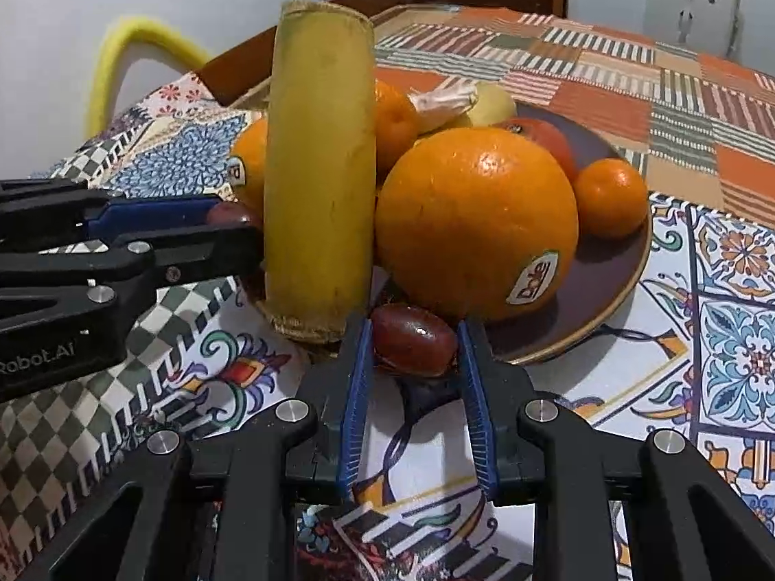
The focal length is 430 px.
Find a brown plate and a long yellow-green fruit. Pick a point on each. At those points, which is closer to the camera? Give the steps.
Brown plate: at (607, 270), depth ≈ 15.1 cm
Long yellow-green fruit: at (320, 145), depth ≈ 12.2 cm
Comparison: 12.2 < 15.1
Answer: long yellow-green fruit
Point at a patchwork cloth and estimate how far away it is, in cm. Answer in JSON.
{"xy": [710, 130], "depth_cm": 60.1}
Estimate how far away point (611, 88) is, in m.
0.721
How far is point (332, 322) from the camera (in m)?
0.127
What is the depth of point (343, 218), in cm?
12.5
